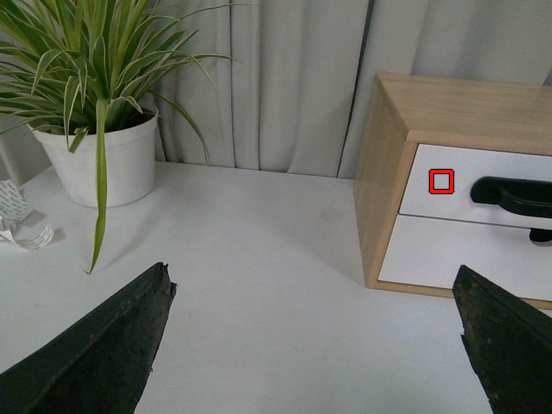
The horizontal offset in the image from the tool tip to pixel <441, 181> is 15.7 centimeters to the right.
